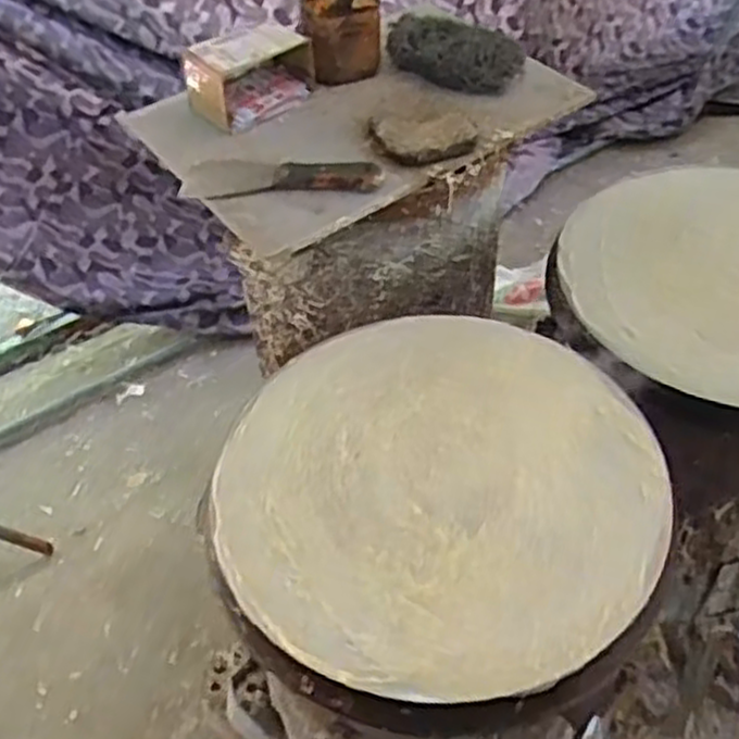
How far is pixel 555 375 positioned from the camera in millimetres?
828

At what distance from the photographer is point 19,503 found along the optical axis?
1730 millimetres

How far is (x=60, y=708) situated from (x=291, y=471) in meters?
0.99

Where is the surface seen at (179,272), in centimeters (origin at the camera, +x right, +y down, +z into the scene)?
(-45.5, -23.5, 199.1)

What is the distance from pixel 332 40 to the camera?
3.326ft

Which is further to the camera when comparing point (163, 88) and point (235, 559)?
point (163, 88)

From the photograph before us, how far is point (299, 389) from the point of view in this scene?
83.4 centimetres

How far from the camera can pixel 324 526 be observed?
71.1 centimetres

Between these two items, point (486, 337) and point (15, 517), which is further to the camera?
point (15, 517)

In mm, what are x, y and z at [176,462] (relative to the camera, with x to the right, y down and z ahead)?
(-409, 195, 1796)

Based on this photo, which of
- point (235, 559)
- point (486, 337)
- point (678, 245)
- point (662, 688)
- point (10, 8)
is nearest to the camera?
point (235, 559)

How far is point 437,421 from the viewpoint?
0.79 m

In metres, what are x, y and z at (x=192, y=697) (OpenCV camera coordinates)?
(-0.304, 0.563, 1.491)

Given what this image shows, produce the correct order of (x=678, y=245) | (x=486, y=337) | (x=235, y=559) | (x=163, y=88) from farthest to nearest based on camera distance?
(x=163, y=88)
(x=678, y=245)
(x=486, y=337)
(x=235, y=559)

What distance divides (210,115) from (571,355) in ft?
1.68

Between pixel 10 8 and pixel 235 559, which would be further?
pixel 10 8

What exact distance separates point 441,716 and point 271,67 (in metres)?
0.78

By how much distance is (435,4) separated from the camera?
7.216 feet

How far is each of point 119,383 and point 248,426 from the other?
3.941ft

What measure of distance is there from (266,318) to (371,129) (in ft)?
0.99

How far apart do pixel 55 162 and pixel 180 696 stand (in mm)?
1162

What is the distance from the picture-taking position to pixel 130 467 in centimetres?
179.7

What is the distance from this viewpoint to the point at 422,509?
71.3 centimetres
